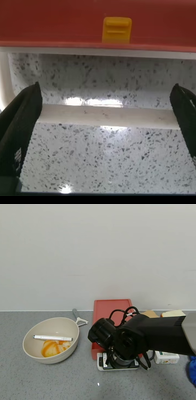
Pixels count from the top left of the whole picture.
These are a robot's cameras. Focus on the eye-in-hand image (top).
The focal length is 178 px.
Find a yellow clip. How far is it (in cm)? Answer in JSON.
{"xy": [117, 29], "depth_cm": 9.6}
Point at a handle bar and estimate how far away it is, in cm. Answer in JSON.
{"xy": [107, 115], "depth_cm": 12.6}
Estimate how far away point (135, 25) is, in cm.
12.7
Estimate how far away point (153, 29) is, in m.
0.127
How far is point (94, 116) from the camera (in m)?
0.128
